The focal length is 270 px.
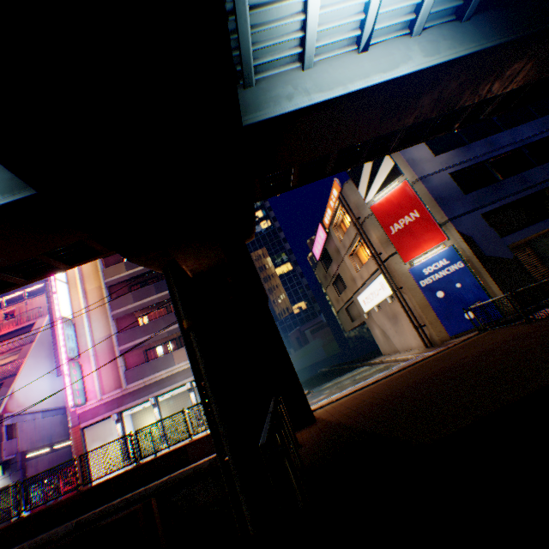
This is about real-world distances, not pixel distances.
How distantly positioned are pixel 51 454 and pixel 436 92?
3454 cm

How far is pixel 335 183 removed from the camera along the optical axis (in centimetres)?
1988

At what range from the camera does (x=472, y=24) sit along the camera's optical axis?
27.2 feet

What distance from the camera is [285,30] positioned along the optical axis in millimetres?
6949

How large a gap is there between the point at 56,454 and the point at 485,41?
36.4m

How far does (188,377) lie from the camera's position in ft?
71.4

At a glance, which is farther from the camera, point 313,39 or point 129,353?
point 129,353

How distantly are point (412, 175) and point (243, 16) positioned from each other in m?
13.5

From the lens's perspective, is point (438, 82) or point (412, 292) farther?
point (412, 292)

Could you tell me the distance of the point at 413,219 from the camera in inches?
637

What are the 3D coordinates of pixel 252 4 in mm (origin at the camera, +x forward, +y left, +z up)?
(6219, 496, 6112)

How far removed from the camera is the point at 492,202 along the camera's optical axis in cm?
1541

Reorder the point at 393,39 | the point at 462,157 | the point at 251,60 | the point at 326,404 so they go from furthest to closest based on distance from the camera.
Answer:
the point at 462,157
the point at 326,404
the point at 393,39
the point at 251,60

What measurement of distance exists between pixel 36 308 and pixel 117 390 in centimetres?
1646

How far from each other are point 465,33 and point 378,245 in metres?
11.0

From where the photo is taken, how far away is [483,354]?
8039 mm

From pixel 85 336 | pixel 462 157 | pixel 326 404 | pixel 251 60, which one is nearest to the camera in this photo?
pixel 251 60

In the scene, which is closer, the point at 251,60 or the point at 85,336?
the point at 251,60

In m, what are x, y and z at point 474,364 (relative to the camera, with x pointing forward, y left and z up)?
(7.36, -5.37, -2.43)

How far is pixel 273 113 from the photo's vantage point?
7.19 m

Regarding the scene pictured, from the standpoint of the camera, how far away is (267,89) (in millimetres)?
7496

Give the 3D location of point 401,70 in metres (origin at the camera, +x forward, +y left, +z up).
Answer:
(7.66, -3.56, 5.69)

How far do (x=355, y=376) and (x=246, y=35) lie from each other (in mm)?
19511
